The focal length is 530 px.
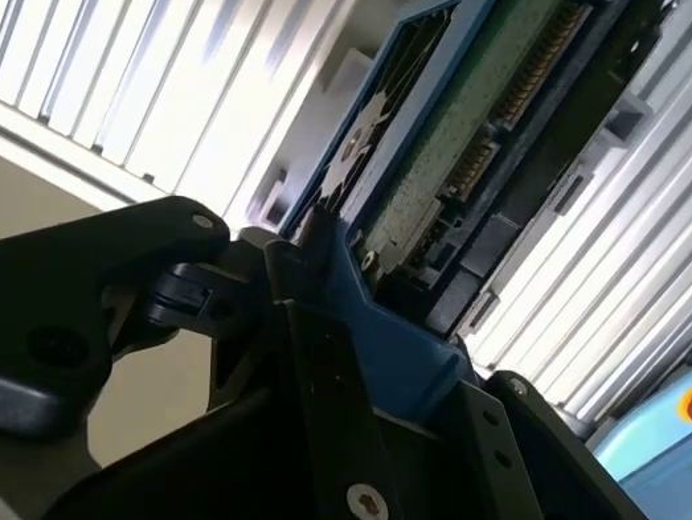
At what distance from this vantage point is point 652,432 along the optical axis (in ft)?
1.400

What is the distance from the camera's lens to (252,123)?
1.238ft

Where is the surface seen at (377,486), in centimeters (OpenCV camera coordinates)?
(0.4, 3.0, 6.9)

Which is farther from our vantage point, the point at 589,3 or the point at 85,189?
the point at 85,189

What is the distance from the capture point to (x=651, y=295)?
430 millimetres

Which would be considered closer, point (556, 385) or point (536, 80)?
point (536, 80)

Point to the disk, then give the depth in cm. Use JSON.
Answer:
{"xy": [479, 109], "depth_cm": 12.3}

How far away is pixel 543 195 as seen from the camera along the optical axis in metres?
0.120

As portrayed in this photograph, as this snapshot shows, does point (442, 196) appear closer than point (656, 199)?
Yes

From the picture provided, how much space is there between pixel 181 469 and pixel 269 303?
43 millimetres

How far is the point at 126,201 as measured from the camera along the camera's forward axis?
1.299 feet

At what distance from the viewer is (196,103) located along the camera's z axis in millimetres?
372

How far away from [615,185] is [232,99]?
29.0cm

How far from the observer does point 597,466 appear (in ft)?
0.341

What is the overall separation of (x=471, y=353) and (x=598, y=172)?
17.4cm

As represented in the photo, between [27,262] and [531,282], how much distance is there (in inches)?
15.66

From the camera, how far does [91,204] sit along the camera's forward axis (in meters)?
0.392

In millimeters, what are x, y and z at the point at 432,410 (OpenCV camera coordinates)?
(19, 33, 115)
